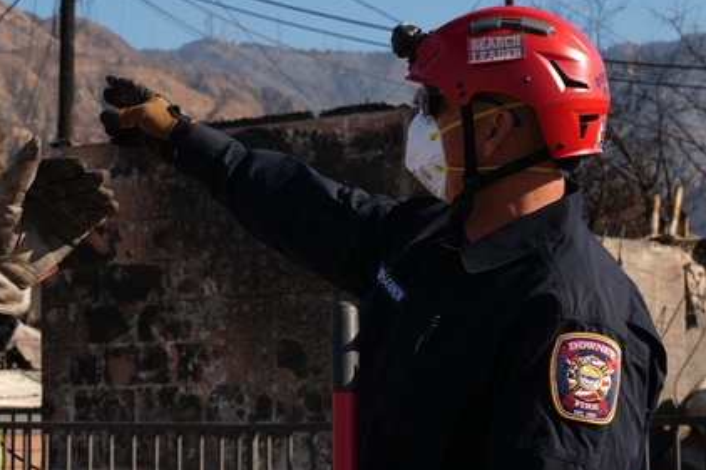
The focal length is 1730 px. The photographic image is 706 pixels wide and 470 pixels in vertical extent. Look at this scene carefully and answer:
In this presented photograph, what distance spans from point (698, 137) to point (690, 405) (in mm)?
31014

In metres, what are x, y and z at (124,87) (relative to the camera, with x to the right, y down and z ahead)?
(-0.57, -0.37, 4.30)

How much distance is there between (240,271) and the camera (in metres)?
11.0

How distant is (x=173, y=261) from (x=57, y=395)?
1.37 m

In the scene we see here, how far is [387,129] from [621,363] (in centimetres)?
746

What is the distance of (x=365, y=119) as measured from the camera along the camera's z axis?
1060 centimetres

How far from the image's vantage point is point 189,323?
36.9 ft

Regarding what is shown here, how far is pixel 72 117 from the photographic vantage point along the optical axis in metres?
27.4

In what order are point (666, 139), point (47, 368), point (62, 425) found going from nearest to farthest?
point (62, 425)
point (47, 368)
point (666, 139)

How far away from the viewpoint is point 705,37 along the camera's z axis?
170ft

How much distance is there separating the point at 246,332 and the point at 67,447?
2.39m

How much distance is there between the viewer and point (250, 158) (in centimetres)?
405

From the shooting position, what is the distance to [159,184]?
11.4 m

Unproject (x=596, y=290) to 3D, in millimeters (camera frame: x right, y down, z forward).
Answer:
(434, 99, 3125)

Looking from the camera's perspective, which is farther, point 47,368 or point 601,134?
point 47,368

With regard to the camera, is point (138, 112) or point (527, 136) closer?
point (527, 136)

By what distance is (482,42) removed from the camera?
3.39 meters

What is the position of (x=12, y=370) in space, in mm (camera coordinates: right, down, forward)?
(-3570, 1422, 18005)

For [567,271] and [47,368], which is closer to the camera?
[567,271]

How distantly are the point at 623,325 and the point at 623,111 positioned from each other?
4141cm

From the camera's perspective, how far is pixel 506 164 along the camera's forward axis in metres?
3.38

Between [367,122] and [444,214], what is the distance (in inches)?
274

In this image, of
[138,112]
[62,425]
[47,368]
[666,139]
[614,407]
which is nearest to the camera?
[614,407]
